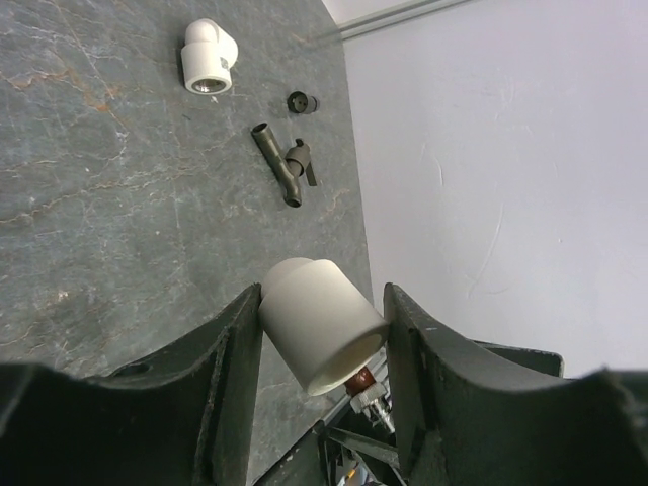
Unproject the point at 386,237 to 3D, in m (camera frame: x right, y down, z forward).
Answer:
(0.121, -0.015, 0.853)

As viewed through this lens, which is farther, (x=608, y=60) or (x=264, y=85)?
(x=608, y=60)

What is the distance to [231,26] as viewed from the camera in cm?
41.5

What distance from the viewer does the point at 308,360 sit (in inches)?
4.73

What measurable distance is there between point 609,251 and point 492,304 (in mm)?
224

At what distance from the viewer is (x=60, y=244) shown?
21.2cm

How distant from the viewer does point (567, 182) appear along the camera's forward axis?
0.742 meters

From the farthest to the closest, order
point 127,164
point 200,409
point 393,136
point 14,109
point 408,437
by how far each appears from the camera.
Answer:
point 393,136
point 127,164
point 14,109
point 408,437
point 200,409

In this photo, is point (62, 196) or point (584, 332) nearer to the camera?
point (62, 196)

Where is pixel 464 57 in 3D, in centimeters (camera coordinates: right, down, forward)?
(27.8, -38.7, 81.5)

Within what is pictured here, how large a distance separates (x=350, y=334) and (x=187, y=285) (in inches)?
8.53

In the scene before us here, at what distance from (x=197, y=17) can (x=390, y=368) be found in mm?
366

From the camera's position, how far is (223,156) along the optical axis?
371mm

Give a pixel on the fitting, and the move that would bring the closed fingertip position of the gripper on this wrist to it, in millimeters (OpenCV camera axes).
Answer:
(319, 322), offset (-2, 5, -28)

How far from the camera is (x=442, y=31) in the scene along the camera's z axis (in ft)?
2.728

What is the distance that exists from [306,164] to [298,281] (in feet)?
1.237

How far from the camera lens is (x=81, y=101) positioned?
23.5 centimetres

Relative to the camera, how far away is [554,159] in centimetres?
75.1
